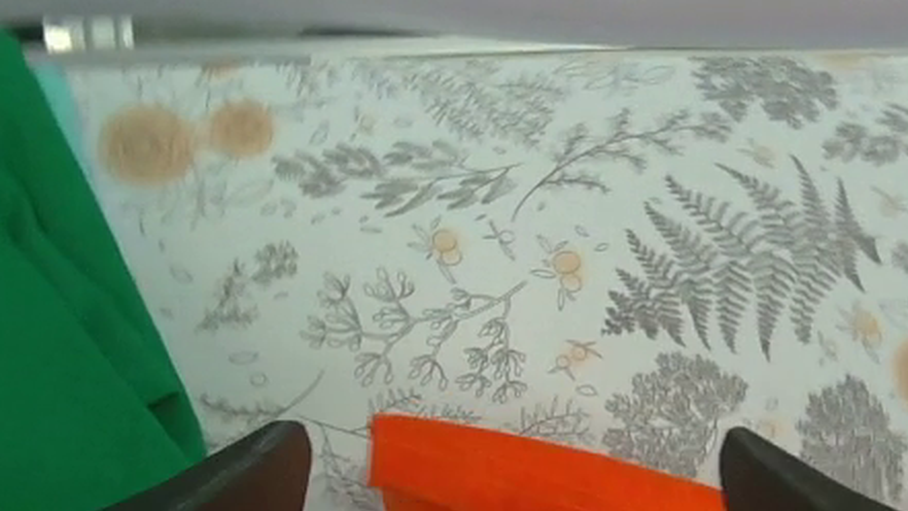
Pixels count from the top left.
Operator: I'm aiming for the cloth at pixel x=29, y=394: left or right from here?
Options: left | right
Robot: left
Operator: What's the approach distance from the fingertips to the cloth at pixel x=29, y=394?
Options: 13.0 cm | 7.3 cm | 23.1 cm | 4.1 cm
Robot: 7.3 cm
